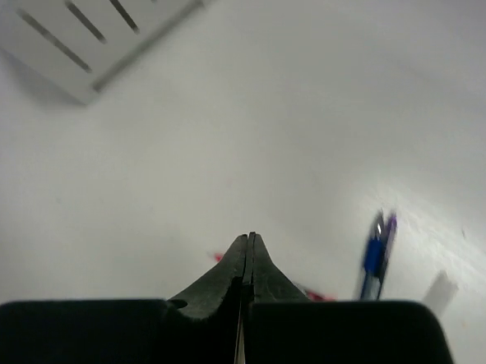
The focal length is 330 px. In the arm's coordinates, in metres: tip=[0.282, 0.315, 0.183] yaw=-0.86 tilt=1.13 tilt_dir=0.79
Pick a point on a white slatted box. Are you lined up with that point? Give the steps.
White slatted box: at (76, 43)
Where the gripper would land if it went straight down: (282, 261)
Gap right in the image: about -0.175 m
Gap up in the image: about 0.194 m
Image right, in the arm's axes = (cos(yaw), sin(yaw)) = (cos(-0.86), sin(-0.86)) = (0.652, -0.758)
Image up, in the arm's axes = (-sin(yaw), cos(yaw)) = (0.758, 0.652)
Move = gap right * image right + gap up * image up = -0.175 * (0.652, -0.758) + 0.194 * (0.758, 0.652) = (0.033, 0.259) m
Target = tip + move = (0.282, 0.315) + (0.033, 0.259) = (0.315, 0.574) m
Distance to move = sqrt(0.033^2 + 0.259^2) = 0.261 m
Lined up (within 0.02 m)? 0.261 >= 0.02, so no
